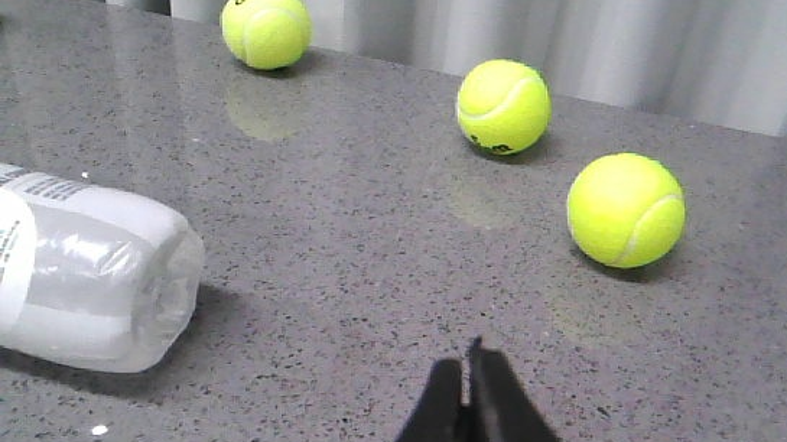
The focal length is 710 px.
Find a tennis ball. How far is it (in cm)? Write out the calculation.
Location: (627, 214)
Edges: (568, 210), (683, 210)
Size in the image = 683 − 568 = 115 px
True size ≈ 6.4 cm
Depth = focal length × true size / size in the image = 710 × 6.4 / 115 = 39.5 cm
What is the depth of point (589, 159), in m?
0.538
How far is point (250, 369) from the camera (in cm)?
32.0
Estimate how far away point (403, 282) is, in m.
0.385
